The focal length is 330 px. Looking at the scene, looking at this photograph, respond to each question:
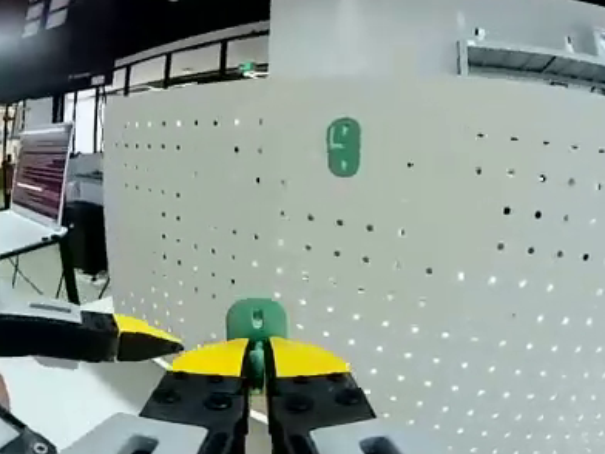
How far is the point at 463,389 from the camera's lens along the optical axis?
0.238 metres

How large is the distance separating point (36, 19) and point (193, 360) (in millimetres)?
819

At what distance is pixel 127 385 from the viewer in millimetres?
359

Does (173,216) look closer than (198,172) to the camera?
No

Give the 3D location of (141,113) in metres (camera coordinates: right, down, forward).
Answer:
(-0.192, -0.134, 0.339)

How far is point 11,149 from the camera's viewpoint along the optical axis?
2.672 meters

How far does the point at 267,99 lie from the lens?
10.41 inches

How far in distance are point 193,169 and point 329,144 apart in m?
0.148

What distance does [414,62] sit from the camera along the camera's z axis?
225.8cm

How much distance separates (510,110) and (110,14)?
62.7 centimetres

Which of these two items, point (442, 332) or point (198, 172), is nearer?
point (442, 332)

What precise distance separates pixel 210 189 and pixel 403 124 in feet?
0.628

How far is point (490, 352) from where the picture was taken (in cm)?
22.4

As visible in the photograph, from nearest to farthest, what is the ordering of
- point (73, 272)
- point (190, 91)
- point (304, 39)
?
point (190, 91)
point (73, 272)
point (304, 39)

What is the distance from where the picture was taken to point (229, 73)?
132.12 inches

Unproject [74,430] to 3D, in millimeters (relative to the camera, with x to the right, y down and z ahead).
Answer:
(-245, 250, 255)

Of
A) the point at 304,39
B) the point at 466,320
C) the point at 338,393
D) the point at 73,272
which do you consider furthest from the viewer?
the point at 304,39

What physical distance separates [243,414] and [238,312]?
64 mm

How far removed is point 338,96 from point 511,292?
0.204 metres

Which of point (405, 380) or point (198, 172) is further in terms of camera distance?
point (198, 172)

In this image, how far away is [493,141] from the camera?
7.76 inches

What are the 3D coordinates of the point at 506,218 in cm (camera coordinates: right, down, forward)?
(14.9, -0.1, 20.4)

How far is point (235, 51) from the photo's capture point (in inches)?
127.24
